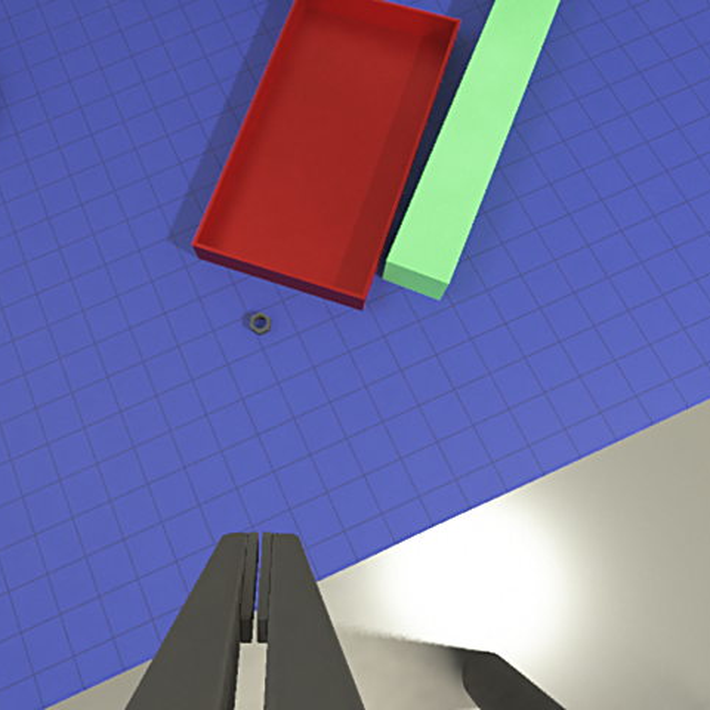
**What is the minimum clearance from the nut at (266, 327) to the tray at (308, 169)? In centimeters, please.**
1.8

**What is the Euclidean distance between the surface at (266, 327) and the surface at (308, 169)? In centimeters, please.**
9.0

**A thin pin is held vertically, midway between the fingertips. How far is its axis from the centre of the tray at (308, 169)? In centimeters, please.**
19.6

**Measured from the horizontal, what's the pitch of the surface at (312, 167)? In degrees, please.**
0

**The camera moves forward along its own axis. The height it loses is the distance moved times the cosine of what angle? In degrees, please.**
14

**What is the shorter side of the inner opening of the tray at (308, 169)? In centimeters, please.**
8.5

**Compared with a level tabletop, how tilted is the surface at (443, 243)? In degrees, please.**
0

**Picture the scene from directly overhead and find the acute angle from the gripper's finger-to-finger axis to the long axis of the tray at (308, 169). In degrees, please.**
70

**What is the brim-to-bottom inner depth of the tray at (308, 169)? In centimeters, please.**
1.6

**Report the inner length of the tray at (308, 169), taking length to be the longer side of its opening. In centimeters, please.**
16.1

